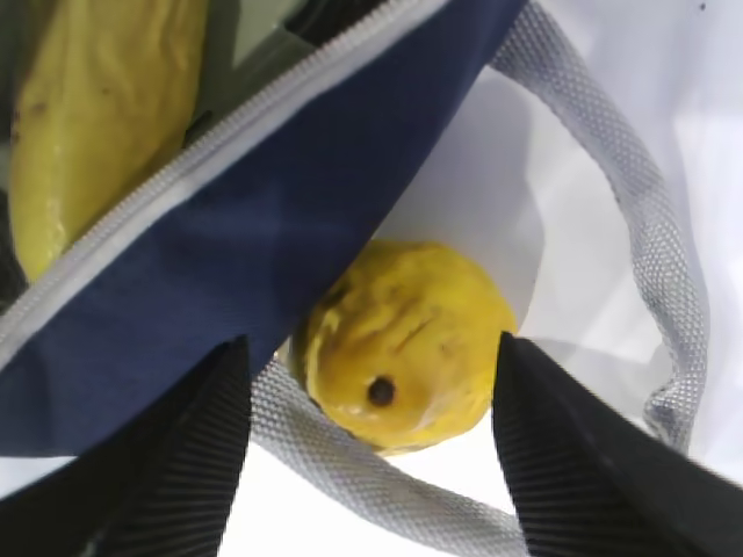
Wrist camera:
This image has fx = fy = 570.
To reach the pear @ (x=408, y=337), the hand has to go right.
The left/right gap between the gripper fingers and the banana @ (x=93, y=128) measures 6.2 cm left.
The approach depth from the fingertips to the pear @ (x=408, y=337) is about 2.0 cm.
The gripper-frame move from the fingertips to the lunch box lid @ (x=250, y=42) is 3.1 cm left, 6.2 cm up and 7.2 cm forward.
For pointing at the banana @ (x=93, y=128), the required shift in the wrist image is up.
